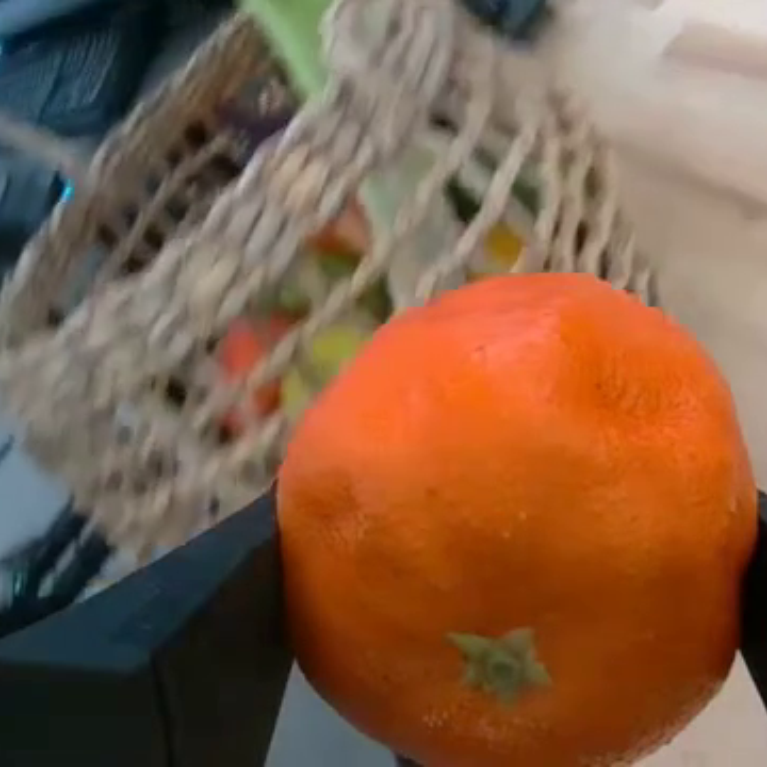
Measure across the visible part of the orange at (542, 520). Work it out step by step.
Actual span ≈ 6.0 cm
Edge pixels: (280, 520), (755, 520)
Span in the image = 755 − 280 = 475 px
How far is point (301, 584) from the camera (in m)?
0.085
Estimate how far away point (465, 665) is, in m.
0.077
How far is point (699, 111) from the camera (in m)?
0.414
